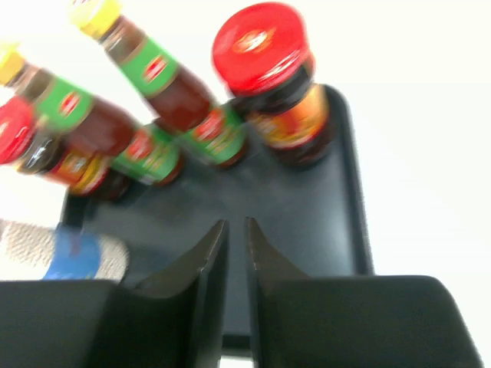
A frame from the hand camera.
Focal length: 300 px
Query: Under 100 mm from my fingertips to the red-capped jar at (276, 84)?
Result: Yes
